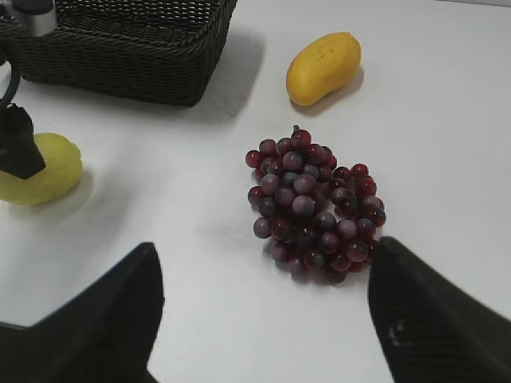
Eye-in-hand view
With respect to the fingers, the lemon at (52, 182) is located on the left.
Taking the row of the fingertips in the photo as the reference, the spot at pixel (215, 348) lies below it.
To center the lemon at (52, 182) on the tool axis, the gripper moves 19.5 cm left and 8.2 cm down.
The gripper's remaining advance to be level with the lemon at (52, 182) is 26.0 cm.
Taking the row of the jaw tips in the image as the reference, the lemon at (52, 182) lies above it.
